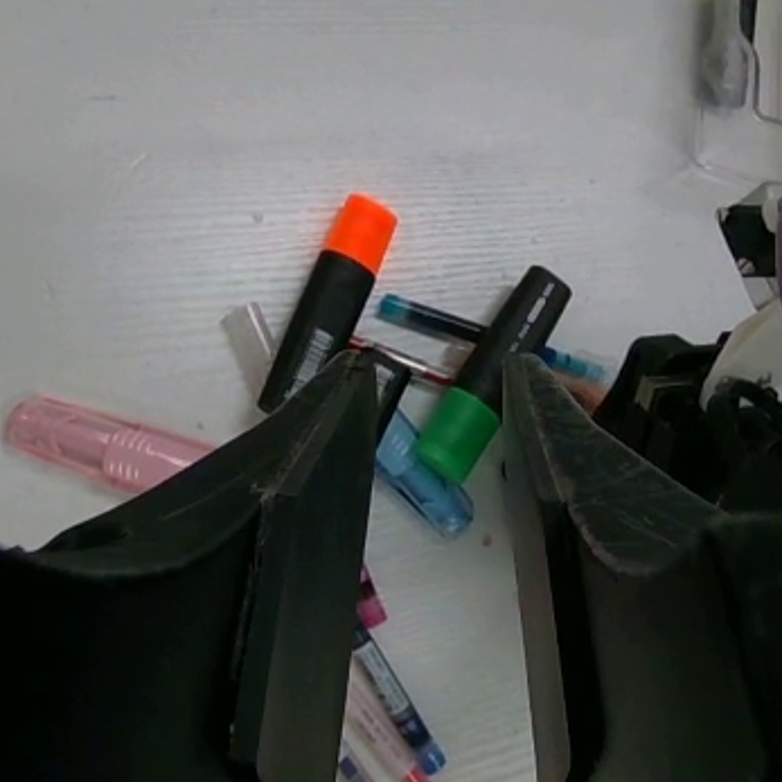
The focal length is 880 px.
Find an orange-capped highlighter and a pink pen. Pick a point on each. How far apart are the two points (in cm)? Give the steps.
Orange-capped highlighter: at (341, 280), depth ≈ 36.9 cm
Pink pen: at (366, 715), depth ≈ 34.0 cm
Offset across the image ≈ 16.9 cm
Depth offset = 36.9 - 34.0 = 2.9 cm
Straight-line distance = √(offset across the image² + depth offset²) = √(16.9² + 2.9²) = 17.1 cm
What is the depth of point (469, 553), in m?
0.38
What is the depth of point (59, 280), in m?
0.35
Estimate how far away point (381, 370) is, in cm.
35.7
